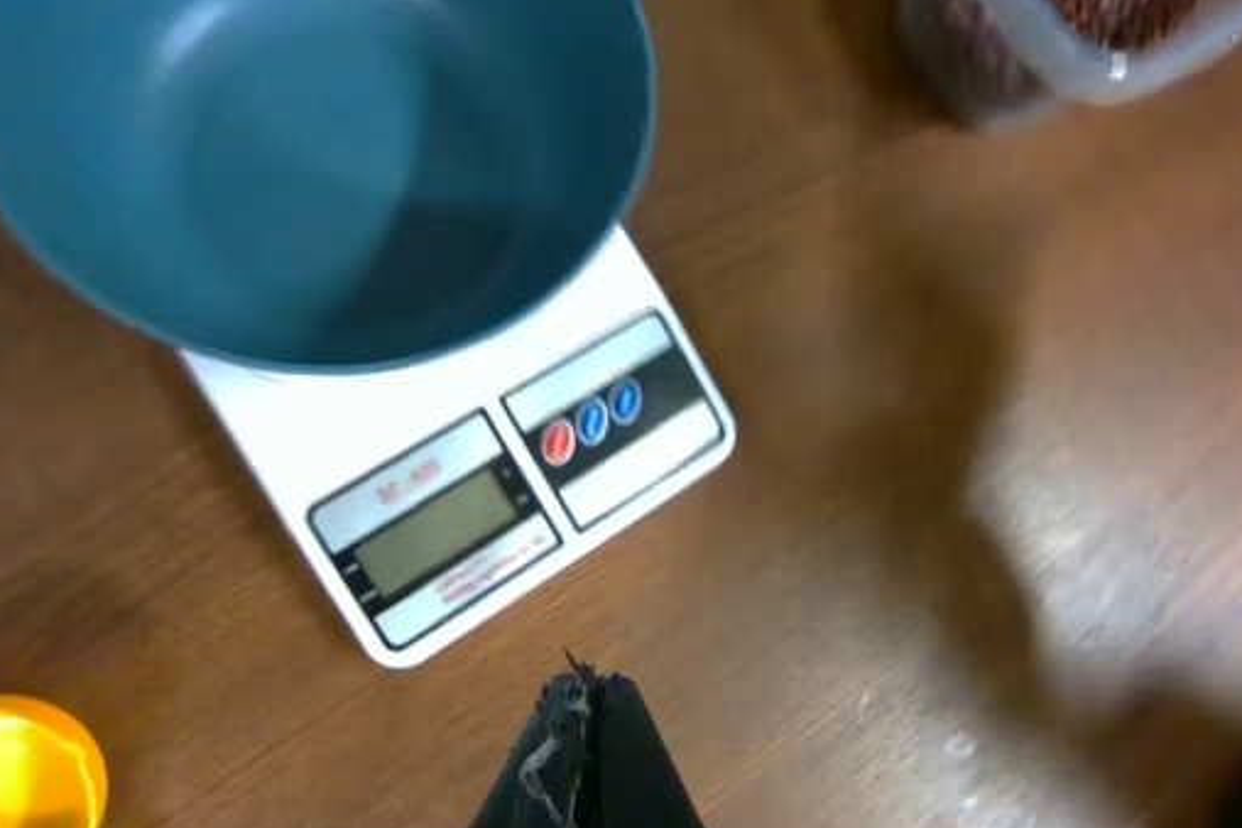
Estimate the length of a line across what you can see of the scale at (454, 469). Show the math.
Actual size ~ 15.2 cm
Edges: (283, 518), (659, 287)
Size in the image = sqrt((659 - 283)**2 + (518 - 287)**2) = 441 px
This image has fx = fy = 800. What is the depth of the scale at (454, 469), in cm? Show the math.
Depth = focal length * actual size / size in the image = 800 * 15.2 / 441 = 27.6 cm
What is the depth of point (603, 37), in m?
0.231
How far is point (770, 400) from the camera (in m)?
0.320
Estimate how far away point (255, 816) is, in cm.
25.7
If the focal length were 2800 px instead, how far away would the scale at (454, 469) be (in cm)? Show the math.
Depth = focal length * actual size / size in the image = 2800 * 15.2 / 441 = 96.5 cm
